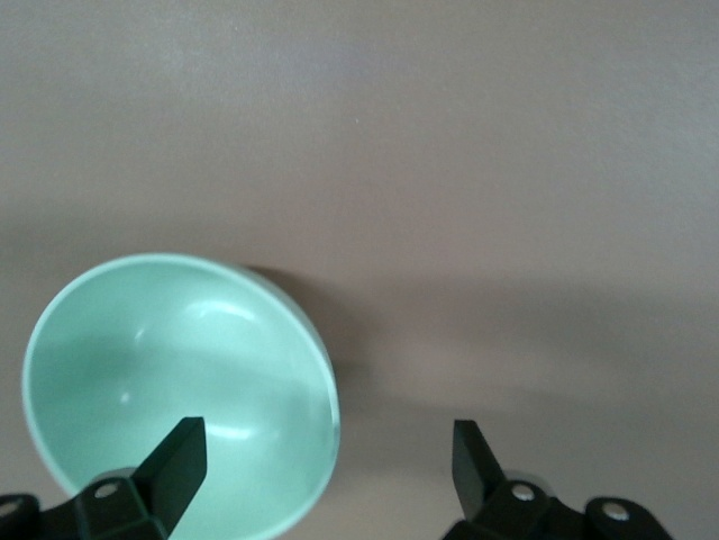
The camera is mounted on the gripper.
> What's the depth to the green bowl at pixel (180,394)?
23.2cm
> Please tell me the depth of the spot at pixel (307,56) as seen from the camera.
19.8cm
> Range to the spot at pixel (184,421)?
14.3cm
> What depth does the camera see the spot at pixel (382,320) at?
22.3cm
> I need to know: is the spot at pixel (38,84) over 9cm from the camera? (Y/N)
Y
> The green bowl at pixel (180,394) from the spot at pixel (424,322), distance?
13.5cm
